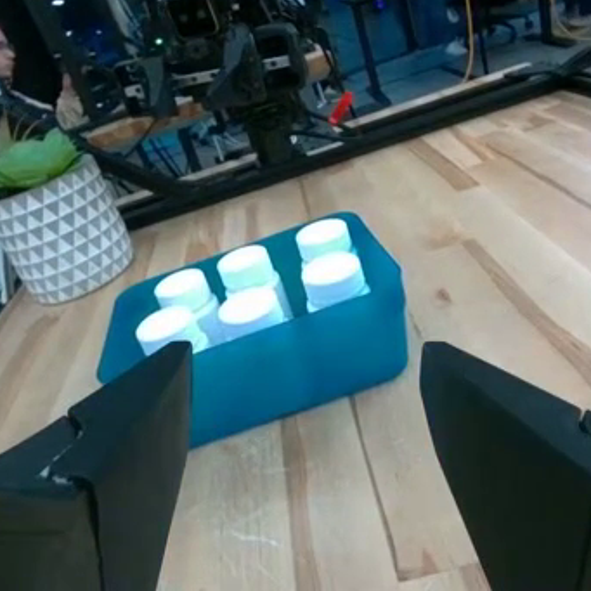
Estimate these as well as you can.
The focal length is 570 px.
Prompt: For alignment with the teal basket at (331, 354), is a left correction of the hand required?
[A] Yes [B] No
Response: [B] No

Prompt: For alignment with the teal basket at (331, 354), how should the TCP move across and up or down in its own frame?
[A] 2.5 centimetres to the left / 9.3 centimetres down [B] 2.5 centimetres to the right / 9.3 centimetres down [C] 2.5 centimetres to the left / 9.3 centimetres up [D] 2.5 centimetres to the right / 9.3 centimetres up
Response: [B] 2.5 centimetres to the right / 9.3 centimetres down

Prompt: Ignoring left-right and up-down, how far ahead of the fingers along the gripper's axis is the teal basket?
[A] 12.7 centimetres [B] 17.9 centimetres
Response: [B] 17.9 centimetres

